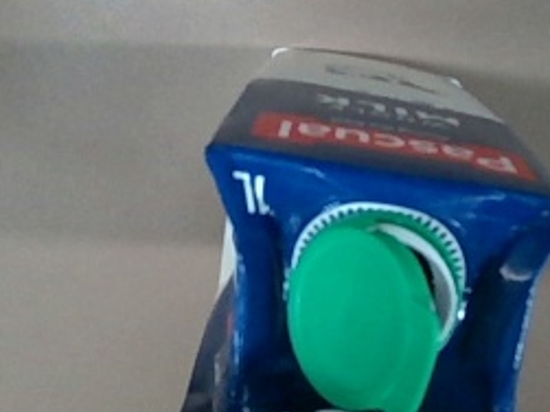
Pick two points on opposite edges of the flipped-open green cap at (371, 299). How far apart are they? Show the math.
True size ≈ 3.6 cm
Edges: (346, 409), (392, 208)
Size in the image = √((392 - 346)² + (409 - 208)²) = 206 px
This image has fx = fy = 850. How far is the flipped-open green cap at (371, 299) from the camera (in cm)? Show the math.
Distance = focal length · true size / size in the image = 850 · 3.6 / 206 = 14.9 cm
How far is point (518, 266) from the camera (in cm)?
15.9
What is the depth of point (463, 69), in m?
0.339
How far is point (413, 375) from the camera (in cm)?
13.5
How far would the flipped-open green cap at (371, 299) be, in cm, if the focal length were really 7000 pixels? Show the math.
Distance = focal length · true size / size in the image = 7000 · 3.6 / 206 = 122.3 cm
